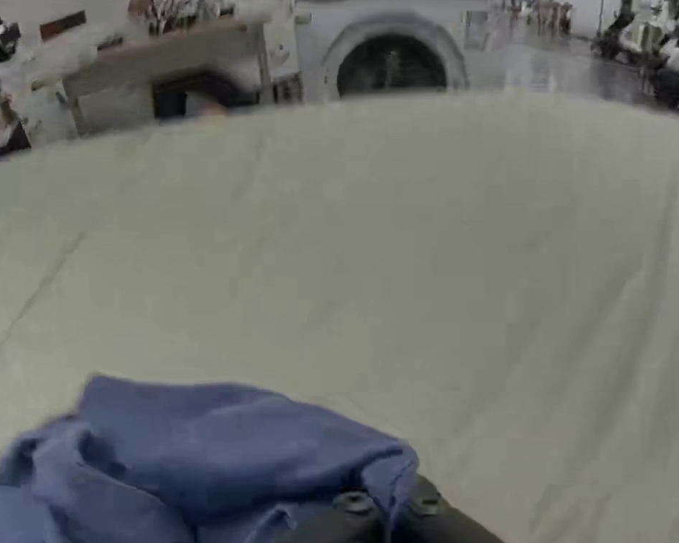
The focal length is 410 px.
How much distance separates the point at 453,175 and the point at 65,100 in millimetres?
1550

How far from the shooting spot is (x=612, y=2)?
445.7 cm

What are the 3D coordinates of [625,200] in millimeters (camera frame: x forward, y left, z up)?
(372, -309, 84)

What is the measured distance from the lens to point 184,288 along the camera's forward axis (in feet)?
1.097

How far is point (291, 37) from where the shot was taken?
115.0 cm

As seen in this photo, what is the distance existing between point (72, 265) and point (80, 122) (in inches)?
51.94

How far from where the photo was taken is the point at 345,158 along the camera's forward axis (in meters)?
0.493

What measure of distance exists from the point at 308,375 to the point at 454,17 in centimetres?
118.3

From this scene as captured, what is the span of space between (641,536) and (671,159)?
55.9 cm

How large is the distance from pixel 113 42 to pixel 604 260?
1655 mm

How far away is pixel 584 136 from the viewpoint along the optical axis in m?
0.517

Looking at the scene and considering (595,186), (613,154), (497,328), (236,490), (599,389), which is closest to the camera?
(236,490)

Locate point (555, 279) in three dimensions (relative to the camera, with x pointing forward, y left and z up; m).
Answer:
(0.290, -0.168, -0.005)

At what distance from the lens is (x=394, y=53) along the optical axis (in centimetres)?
115.5

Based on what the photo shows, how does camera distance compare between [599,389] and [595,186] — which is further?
[595,186]

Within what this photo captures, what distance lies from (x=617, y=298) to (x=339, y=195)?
0.920 feet

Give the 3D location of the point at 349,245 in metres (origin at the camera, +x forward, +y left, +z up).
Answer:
(0.351, -0.008, 0.022)

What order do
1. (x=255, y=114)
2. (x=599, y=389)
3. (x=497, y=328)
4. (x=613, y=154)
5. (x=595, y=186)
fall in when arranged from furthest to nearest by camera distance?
(x=255, y=114)
(x=613, y=154)
(x=595, y=186)
(x=497, y=328)
(x=599, y=389)

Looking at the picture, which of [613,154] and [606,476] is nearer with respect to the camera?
[606,476]

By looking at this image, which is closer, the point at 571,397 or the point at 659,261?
the point at 571,397

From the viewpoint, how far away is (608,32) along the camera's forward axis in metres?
4.550

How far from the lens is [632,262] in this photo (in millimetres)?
294

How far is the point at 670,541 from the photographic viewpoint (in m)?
0.131
